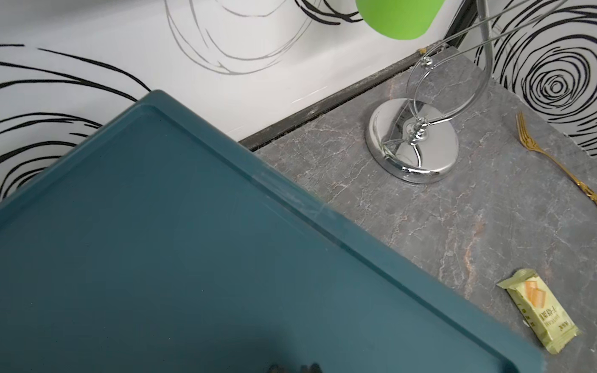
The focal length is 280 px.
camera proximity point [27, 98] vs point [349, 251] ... point [349, 251]
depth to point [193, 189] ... 13 cm
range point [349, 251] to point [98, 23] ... 28 cm
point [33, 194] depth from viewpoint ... 12 cm
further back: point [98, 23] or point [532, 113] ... point [532, 113]
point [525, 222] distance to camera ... 42 cm
